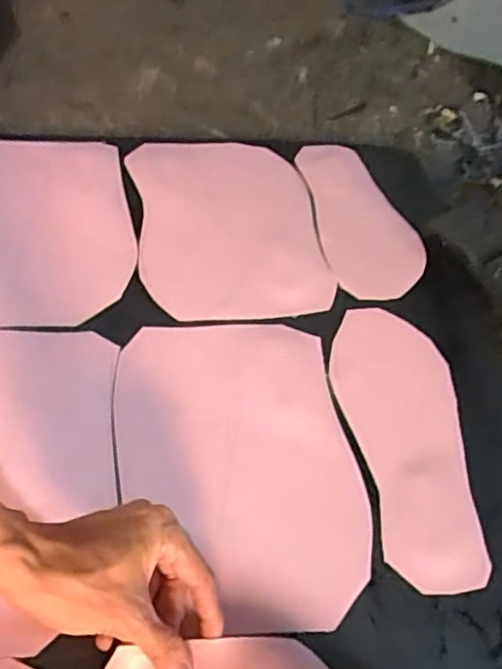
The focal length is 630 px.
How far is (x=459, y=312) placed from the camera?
615 mm

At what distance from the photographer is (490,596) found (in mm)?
452

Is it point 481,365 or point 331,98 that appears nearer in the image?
point 481,365

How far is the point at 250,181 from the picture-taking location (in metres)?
0.733

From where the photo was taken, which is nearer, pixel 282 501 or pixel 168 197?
pixel 282 501

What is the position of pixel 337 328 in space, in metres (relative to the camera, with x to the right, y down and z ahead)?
(0.082, -0.005, 0.592)

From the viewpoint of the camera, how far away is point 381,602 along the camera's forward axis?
1.444 ft

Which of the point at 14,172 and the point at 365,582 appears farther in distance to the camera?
the point at 14,172

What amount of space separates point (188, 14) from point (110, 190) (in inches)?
22.19

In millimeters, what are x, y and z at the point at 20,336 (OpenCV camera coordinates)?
(-207, 2, 561)

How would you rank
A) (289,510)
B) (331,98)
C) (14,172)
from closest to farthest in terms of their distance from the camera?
(289,510) → (14,172) → (331,98)

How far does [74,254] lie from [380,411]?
0.333 meters

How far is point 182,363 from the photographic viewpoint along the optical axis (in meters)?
0.549

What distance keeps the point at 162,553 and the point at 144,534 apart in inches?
0.83

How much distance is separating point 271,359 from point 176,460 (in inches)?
4.80

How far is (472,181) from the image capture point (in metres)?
0.788

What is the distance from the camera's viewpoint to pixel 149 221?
2.261ft

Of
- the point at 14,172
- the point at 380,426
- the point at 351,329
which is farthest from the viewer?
the point at 14,172

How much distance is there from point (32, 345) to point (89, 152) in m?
0.278

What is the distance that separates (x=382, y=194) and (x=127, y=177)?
11.22 inches

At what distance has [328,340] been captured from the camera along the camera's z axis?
58.8 cm

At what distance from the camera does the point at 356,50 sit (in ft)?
3.118

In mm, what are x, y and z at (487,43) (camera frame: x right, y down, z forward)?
(386, -474, 1049)
